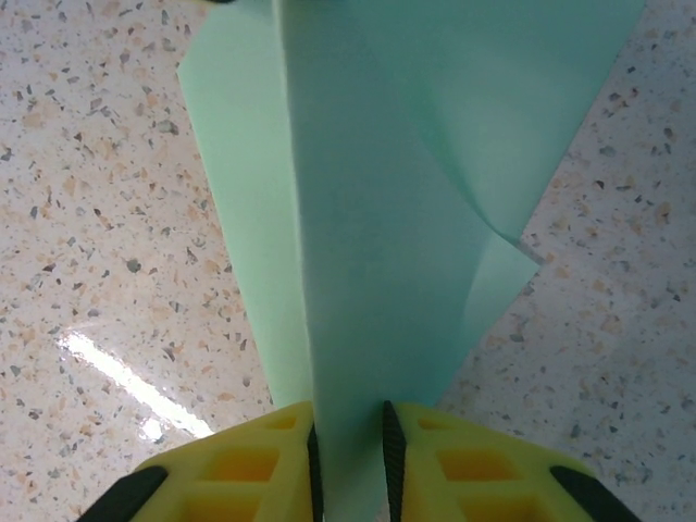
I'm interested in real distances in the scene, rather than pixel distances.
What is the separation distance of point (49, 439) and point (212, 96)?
9.9cm

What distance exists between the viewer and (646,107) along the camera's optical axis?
103mm

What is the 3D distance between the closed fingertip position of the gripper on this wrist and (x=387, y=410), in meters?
0.012

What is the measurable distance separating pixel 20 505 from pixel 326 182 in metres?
0.115

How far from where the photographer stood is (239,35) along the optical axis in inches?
4.26

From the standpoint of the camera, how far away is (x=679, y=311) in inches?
3.99

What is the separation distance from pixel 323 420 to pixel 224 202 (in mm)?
58

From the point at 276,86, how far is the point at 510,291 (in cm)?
7.7

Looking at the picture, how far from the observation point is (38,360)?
110mm

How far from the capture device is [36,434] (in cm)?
11.0

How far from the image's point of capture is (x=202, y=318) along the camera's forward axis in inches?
4.25

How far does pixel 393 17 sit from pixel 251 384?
0.324 ft

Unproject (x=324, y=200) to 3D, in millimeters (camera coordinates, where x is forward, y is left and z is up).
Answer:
(105, 6, 16)

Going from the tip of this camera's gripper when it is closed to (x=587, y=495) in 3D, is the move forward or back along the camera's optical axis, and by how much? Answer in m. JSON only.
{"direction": "back", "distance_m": 0.038}

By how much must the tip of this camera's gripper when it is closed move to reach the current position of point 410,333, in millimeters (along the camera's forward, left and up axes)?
(10, -13, 18)

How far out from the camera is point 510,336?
0.103 metres

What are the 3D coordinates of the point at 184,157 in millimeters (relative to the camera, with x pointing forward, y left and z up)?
(109, 43, 28)

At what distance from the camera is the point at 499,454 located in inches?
2.62

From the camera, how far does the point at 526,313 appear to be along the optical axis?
0.339ft

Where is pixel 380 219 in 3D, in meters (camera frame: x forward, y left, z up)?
(0.104, -0.007, 0.011)

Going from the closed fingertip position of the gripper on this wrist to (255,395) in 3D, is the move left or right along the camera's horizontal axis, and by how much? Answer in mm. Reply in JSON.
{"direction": "left", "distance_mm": 25}

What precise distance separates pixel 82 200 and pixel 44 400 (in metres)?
0.053
